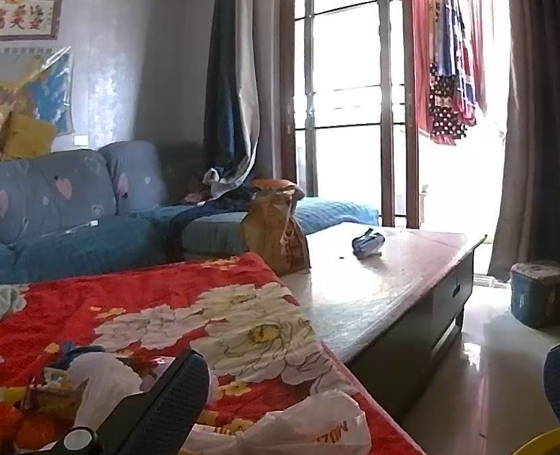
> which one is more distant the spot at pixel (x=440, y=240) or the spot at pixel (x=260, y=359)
The spot at pixel (x=440, y=240).
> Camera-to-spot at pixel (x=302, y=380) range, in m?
0.38m, roughly.
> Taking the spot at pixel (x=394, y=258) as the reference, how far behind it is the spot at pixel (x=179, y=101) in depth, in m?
2.22m.
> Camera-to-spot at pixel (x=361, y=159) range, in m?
The spot at pixel (x=361, y=159) sits about 2.78m away.
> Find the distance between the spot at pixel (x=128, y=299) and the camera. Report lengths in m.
Around 0.66m.
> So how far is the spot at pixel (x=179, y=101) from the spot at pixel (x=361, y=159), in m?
About 1.82m.
